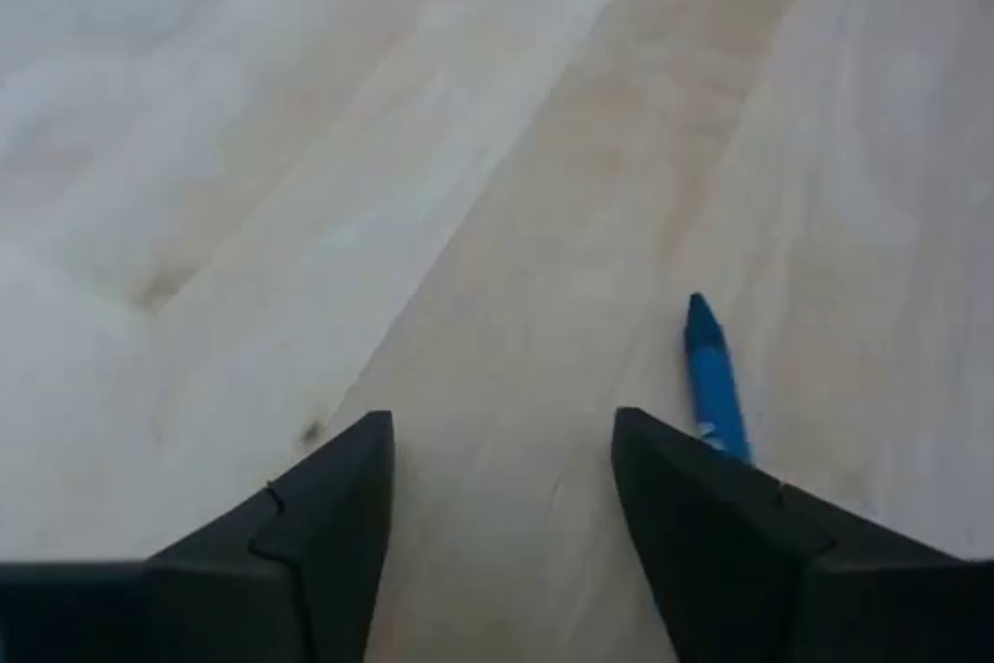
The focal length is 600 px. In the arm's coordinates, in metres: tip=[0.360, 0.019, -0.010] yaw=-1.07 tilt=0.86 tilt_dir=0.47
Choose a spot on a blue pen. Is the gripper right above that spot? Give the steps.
Blue pen: pixel (709, 374)
Where the gripper would land: (506, 441)
Error right in the picture ≈ 0.038 m
Error up in the picture ≈ 0.010 m
Picture right, in the arm's axes = (cos(yaw), sin(yaw)) = (cos(-1.07), sin(-1.07)) = (0.480, -0.877)
Picture up, in the arm's axes = (-sin(yaw), cos(yaw)) = (0.877, 0.480)
Move = error right × picture right + error up × picture up = 0.038 × (0.480, -0.877) + 0.010 × (0.877, 0.480) = (0.027, -0.029) m
Goal = tip + move = (0.360, 0.019) + (0.027, -0.029) = (0.387, -0.010) m
Length of the move = √(0.027² + (-0.029)²) = 0.040 m
Lined up (within 0.02 m)? 0.040 ≥ 0.02, so no
